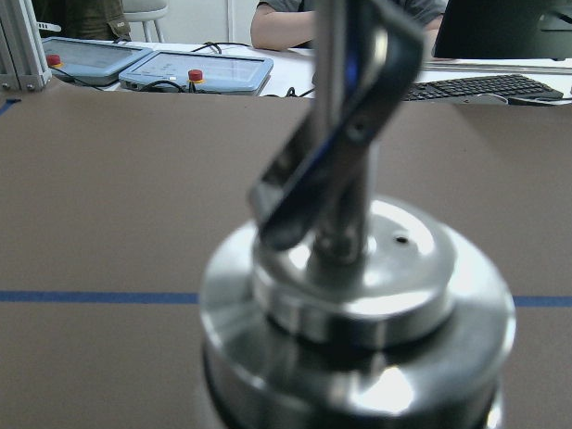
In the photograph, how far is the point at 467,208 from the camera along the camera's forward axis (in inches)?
16.04

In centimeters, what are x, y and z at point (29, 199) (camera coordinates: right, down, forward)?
(-23.1, -1.3, 38.7)

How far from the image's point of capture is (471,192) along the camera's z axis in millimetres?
433

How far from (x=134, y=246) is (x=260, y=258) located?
0.767ft

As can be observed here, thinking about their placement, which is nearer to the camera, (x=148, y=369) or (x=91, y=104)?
(x=148, y=369)

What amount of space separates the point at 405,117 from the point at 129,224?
0.40 meters

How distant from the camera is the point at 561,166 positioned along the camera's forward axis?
48.9cm

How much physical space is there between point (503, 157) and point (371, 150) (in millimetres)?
456

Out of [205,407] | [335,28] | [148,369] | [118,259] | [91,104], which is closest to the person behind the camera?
[335,28]

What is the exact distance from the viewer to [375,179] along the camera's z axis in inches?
17.52

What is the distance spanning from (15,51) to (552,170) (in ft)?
2.21

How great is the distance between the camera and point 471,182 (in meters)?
0.45

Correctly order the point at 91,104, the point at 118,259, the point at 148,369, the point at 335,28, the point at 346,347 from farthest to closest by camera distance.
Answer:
the point at 91,104
the point at 118,259
the point at 148,369
the point at 346,347
the point at 335,28

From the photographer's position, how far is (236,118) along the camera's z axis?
1.830 feet

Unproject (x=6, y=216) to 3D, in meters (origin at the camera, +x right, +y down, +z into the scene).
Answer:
(-0.237, 0.002, 0.365)

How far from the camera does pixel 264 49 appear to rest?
1.21 metres

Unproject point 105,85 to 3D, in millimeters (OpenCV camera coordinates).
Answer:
(-391, -279, 929)

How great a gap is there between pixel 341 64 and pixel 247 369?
8.7 centimetres

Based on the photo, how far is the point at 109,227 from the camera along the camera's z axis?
1.180 ft

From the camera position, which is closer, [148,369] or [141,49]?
[148,369]

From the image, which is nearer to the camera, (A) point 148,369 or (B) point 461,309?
(B) point 461,309

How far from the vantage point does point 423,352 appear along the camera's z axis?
125 mm

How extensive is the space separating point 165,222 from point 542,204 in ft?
1.18
